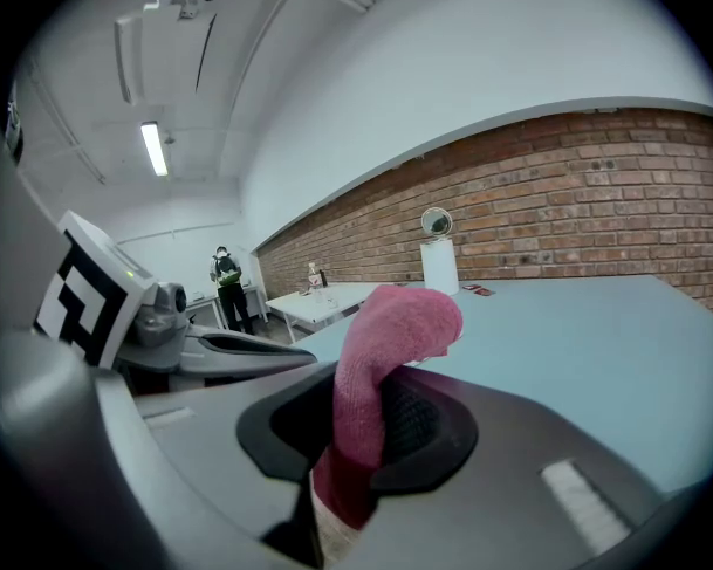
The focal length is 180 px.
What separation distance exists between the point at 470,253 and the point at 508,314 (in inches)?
17.68

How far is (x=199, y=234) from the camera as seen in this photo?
2781mm

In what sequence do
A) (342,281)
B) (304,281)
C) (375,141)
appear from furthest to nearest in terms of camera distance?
(304,281) → (342,281) → (375,141)

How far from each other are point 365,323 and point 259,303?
4020 mm

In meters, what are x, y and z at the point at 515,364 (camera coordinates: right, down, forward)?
(0.266, 0.139, 0.224)

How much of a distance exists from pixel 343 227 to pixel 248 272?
10.112 ft

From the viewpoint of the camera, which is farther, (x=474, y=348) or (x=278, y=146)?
(x=278, y=146)

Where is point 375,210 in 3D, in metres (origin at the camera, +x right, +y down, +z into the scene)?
(0.120, -0.486, 1.082)

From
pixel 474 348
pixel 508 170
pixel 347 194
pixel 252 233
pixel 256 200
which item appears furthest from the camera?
pixel 252 233

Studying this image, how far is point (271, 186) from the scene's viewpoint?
74.54 inches

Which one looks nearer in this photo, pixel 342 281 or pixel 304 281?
pixel 342 281

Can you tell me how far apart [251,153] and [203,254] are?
2119 mm

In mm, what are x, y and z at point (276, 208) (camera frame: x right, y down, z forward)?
(-939, -884, 1872)

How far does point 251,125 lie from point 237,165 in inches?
48.01

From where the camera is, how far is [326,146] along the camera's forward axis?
1.057m

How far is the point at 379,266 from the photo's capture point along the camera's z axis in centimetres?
117.4

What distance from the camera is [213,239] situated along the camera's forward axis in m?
2.978

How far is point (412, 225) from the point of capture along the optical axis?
0.926m

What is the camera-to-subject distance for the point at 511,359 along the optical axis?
0.782 ft

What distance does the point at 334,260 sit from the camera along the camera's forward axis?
153.1 cm

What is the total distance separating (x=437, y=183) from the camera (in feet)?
2.488

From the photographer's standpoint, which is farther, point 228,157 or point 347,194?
point 228,157

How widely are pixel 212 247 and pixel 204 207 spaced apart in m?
0.858
